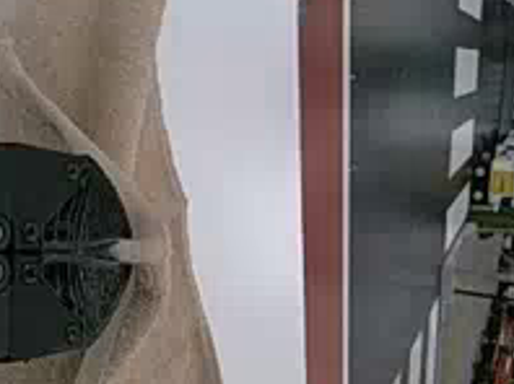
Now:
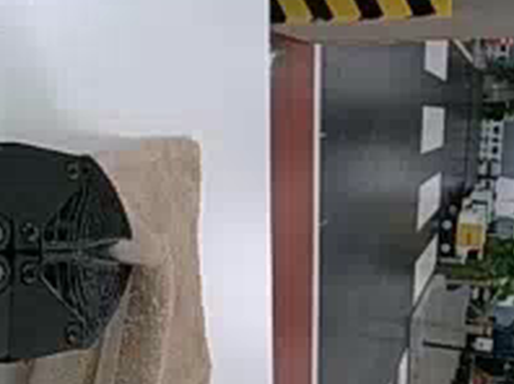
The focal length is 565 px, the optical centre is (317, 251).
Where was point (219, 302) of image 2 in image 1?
[248, 223]
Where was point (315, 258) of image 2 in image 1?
[345, 204]
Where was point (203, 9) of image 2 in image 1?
out of view
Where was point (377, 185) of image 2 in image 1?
[408, 130]
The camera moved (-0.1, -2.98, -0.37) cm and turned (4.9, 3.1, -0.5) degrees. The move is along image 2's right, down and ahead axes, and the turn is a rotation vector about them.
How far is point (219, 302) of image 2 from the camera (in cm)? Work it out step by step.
Match in image 1: (248, 223)
Lens distortion: small
With the camera's turn undone = (248, 223) rotated by (-4.9, -3.1, 0.5) degrees = (217, 271)
Parallax in y = 271 - 302 = -31 px
Pixels from centre = 271 - 251 = 20 px
Depth = (focal length * move down - pixels from centre * move ahead) / parallax = (565 * (-2.98) - 20 * (-0.37)) / (-31) = (-1683.7 - (-7.4)) / (-31) = -1676.3 / (-31) = 54.1 cm
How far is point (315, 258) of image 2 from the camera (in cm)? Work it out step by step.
Match in image 1: (345, 204)
Lens distortion: small
With the camera's turn undone = (345, 204) rotated by (-4.9, -3.1, 0.5) degrees = (315, 253)
Parallax in y = 253 - 258 = -5 px, too small to triangulate
Depth by eye: about 335.9 cm
